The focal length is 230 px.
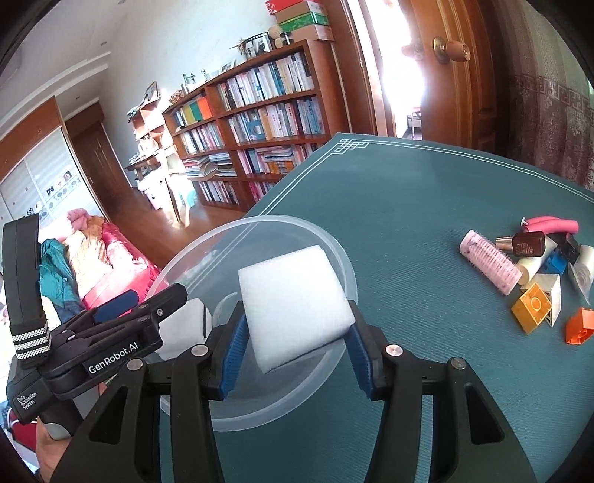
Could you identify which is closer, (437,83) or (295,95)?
(437,83)

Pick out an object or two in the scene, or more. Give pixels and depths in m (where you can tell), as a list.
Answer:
- mat [408, 193]: 0.275 m
- brown bottle [527, 243]
- bowl [334, 245]: 0.198 m
- pink hair roller [490, 262]

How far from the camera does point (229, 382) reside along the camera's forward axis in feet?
0.228

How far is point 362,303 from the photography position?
0.186 meters

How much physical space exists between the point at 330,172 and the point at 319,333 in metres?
0.329

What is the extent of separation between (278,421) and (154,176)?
2918 millimetres

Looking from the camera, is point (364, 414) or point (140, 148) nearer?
point (364, 414)

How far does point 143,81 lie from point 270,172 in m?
2.191

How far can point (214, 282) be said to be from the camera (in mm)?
254

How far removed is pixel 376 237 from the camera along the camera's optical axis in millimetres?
236

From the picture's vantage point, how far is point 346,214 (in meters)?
0.279

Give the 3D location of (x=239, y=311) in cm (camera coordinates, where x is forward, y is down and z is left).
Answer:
(10.5, 3.1, 2.5)

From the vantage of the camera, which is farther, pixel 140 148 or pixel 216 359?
pixel 140 148

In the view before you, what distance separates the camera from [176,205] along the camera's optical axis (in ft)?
6.761

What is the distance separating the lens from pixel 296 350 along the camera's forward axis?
89mm

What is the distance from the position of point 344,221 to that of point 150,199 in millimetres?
3037

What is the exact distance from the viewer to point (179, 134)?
5.695ft

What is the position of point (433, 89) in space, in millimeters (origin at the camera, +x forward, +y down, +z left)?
(331, -340, -304)
